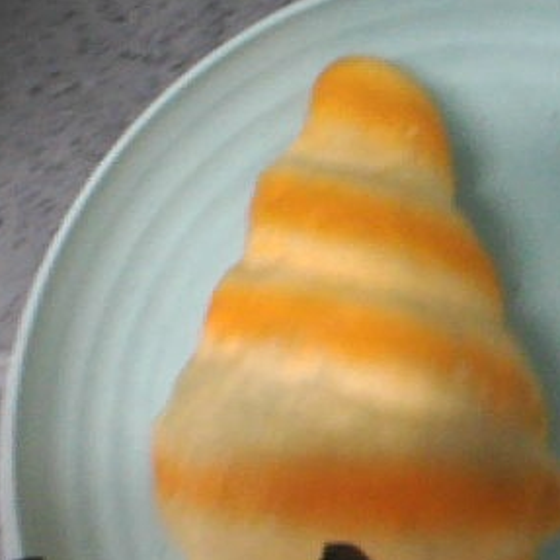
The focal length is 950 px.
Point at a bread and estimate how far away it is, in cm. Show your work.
Position in the image: (358, 402)
Edges: (162, 512), (533, 374)
Size in pixels = √((533 - 162)² + (512 - 374)²) = 396 px
True size ≈ 7.9 cm
Distance = focal length · true size / size in pixels = 950 · 7.9 / 396 = 19.0 cm
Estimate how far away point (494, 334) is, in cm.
19.0
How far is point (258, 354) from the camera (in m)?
0.183
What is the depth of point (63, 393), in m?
0.221
